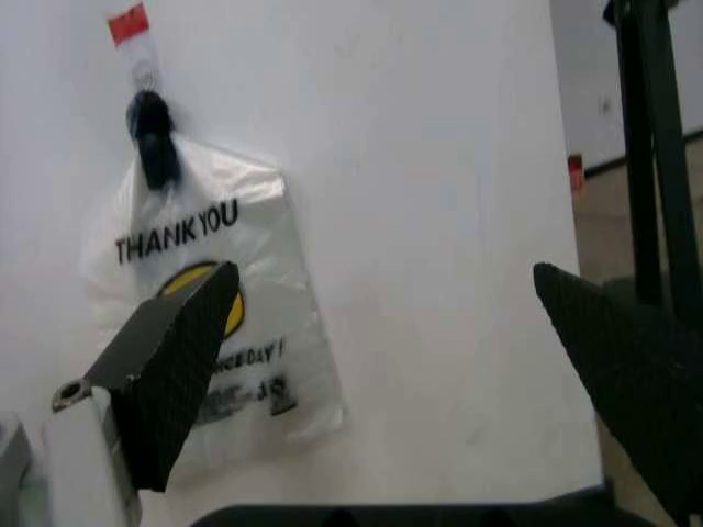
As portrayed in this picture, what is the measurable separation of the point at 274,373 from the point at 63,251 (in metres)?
0.322

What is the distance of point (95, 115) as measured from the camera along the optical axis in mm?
465

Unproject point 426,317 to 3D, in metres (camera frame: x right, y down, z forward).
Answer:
(0.109, 0.056, 0.496)

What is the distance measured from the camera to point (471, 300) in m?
0.491

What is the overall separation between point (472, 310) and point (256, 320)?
29.7 centimetres

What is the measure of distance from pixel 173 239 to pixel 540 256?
1.627ft

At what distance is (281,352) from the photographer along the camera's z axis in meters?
0.486

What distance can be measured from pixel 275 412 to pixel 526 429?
366 mm

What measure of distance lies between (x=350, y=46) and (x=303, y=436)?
404mm

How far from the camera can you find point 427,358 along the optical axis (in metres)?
0.505

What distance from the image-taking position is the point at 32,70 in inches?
18.05

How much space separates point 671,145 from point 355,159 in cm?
76.1

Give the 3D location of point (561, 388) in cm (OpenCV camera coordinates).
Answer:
(30.6, 13.4, 50.7)

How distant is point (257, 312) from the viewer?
47.9 cm

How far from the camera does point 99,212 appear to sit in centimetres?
48.2

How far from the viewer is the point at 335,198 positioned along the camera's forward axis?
47.5 centimetres

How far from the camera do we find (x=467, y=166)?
0.465 m

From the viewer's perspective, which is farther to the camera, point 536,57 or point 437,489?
point 437,489

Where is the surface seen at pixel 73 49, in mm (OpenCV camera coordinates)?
(-355, -206, 454)
